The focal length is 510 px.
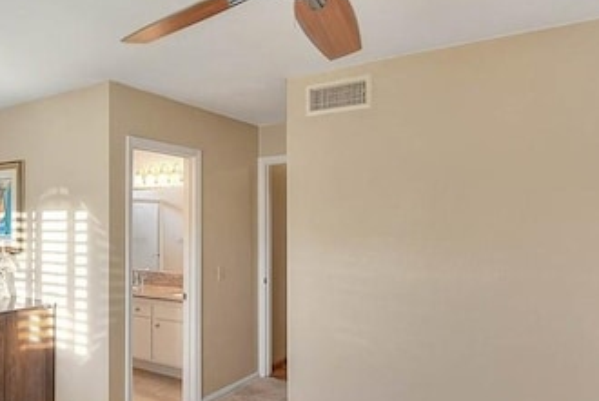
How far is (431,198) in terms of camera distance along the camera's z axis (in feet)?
9.60

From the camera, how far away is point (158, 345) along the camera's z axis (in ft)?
15.3

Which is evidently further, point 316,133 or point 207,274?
point 207,274

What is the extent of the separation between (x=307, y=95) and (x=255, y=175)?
67.9 inches

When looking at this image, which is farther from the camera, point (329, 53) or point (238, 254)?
point (238, 254)

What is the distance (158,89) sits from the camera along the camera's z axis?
341 centimetres

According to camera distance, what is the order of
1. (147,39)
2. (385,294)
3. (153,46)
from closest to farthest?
(147,39) → (153,46) → (385,294)

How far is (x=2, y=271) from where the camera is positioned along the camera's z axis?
3450 mm

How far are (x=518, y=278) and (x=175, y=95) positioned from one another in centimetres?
239

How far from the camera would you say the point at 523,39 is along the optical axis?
274cm

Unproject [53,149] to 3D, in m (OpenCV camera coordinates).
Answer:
(-1.78, -0.37, 3.40)

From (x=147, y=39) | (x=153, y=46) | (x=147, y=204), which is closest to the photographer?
(x=147, y=39)

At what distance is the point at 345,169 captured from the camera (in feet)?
10.3

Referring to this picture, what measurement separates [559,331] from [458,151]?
946mm

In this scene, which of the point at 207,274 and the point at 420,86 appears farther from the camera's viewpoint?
the point at 207,274

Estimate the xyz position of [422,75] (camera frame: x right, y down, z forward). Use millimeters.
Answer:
(635, -688, 2943)

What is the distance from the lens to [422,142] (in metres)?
2.95

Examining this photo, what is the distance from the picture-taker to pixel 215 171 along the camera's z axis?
4242mm

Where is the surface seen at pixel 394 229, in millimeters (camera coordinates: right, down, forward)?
(495, 154, 3003)

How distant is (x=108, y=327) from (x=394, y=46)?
94.3 inches

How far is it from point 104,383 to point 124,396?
0.63 ft

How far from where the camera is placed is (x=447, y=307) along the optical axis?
9.46 feet

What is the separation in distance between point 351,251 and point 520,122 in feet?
3.54
